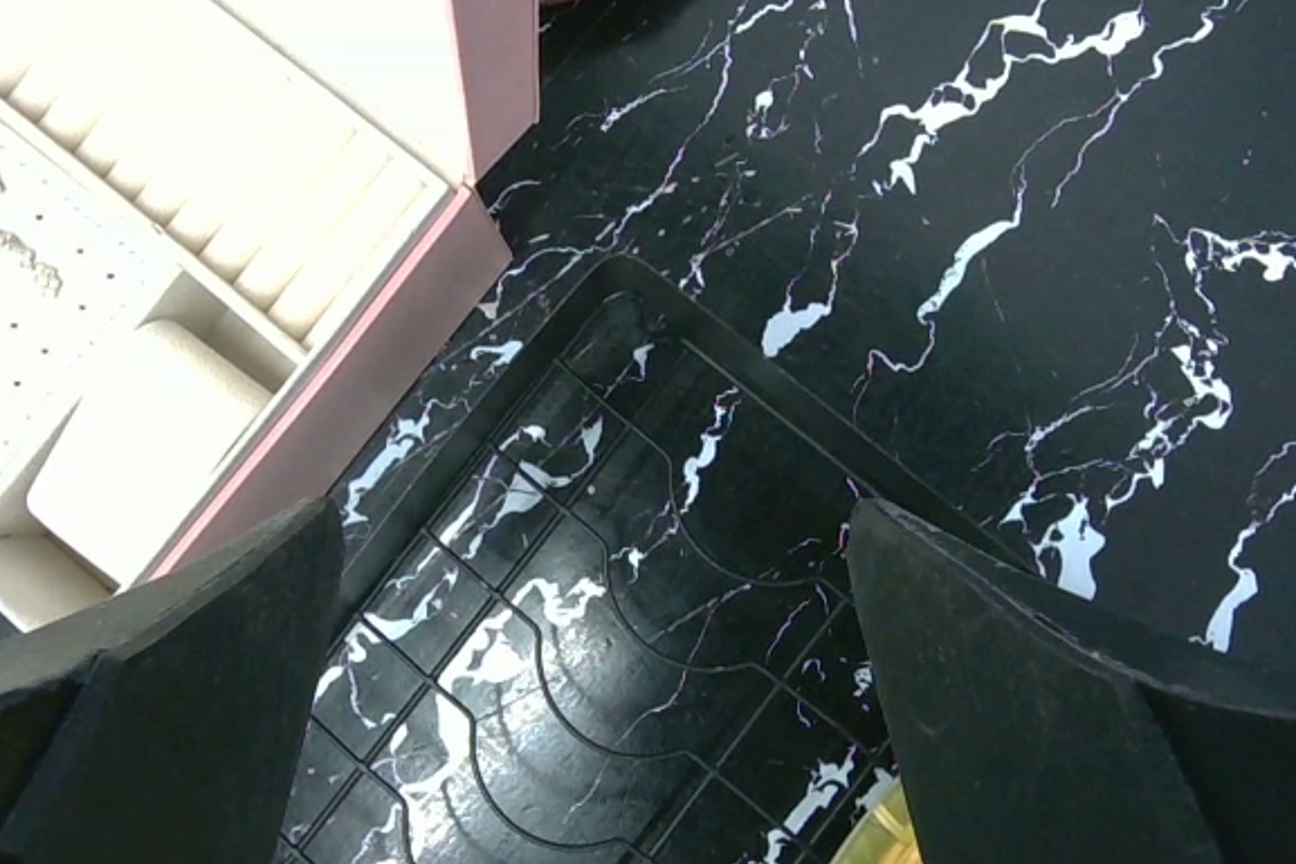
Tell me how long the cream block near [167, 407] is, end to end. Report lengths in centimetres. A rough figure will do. Around 7 centimetres.
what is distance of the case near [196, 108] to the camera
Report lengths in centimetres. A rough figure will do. Around 26 centimetres.
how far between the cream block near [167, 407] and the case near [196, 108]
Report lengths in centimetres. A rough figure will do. Around 9 centimetres.
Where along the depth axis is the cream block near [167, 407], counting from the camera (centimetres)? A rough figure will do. Around 24 centimetres.
